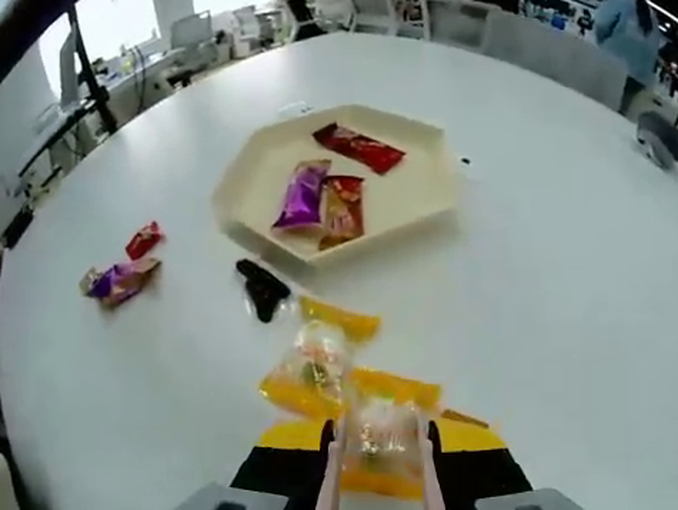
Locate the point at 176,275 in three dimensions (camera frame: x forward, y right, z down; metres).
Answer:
(0.226, -0.137, 0.014)

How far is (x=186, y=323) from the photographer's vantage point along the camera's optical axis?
0.645 feet

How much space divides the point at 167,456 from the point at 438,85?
1.905 ft

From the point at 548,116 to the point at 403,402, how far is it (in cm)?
49.4

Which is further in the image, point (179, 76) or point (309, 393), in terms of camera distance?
point (179, 76)

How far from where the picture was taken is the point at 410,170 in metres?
0.266

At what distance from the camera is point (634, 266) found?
18.3cm

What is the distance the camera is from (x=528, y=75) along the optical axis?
52.8cm

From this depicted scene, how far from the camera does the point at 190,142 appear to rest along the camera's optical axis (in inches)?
14.91

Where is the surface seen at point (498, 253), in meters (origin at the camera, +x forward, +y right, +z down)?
(0.207, 0.121, -0.003)

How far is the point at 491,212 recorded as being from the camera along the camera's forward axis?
0.772ft

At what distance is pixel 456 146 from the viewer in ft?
0.995

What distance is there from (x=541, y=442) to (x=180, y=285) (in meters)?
0.276

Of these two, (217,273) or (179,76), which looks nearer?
(217,273)

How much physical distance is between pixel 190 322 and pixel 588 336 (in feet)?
0.946

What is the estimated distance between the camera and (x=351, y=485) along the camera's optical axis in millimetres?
121

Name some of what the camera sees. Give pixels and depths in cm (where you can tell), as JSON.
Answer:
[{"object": "clear-and-yellow wrapped snack", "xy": [380, 445]}, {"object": "pale hexagonal tray", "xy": [424, 207]}, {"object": "wrapper", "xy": [309, 373], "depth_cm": 15.8}, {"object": "white round counter", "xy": [604, 315], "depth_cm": 16.1}]

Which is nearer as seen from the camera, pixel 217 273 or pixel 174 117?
pixel 217 273
